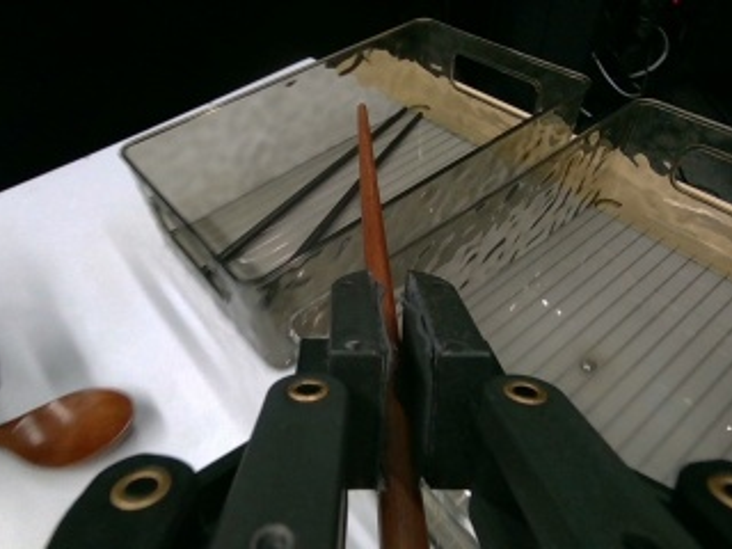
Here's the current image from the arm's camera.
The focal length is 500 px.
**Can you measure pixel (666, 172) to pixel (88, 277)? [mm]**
379 millimetres

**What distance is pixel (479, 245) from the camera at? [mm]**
274 millimetres

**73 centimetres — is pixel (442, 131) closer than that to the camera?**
Yep

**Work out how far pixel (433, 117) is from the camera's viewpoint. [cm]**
43 centimetres

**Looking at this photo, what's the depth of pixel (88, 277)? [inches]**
13 inches

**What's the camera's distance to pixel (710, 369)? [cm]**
26 centimetres

